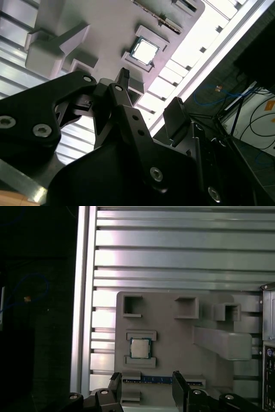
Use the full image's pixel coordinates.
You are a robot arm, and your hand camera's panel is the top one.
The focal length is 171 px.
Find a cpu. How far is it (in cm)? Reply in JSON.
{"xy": [144, 49], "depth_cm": 27.7}
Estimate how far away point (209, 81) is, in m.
1.288
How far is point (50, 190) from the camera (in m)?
0.053
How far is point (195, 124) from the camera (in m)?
0.123
